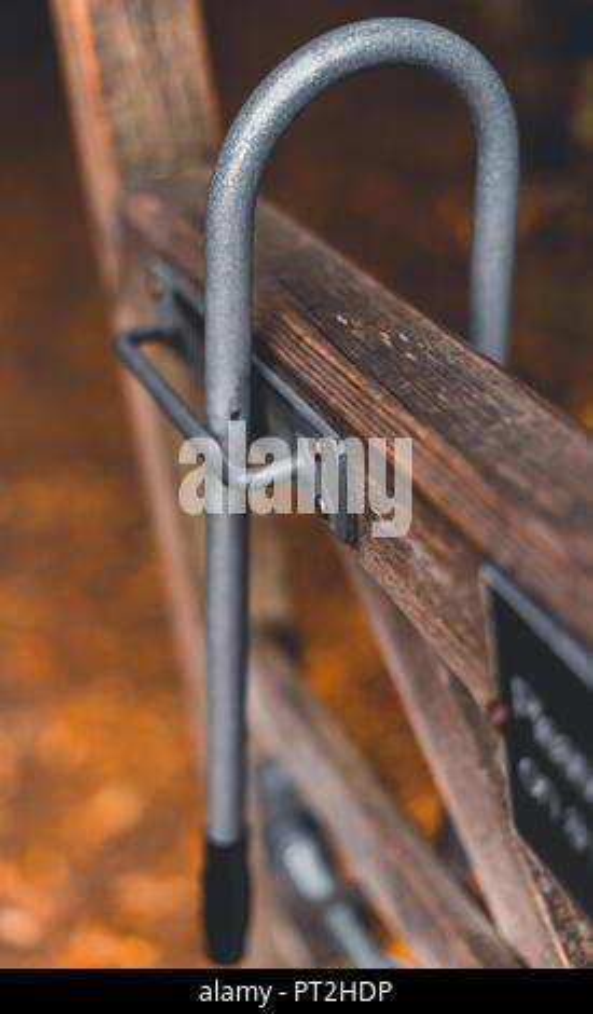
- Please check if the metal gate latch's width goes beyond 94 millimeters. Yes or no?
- yes
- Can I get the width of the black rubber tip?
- ~22 millimeters
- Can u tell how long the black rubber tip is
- ~58 millimeters
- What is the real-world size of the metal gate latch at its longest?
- ~385 millimeters
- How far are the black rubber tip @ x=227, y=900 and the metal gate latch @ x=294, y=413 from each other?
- ~284 millimeters
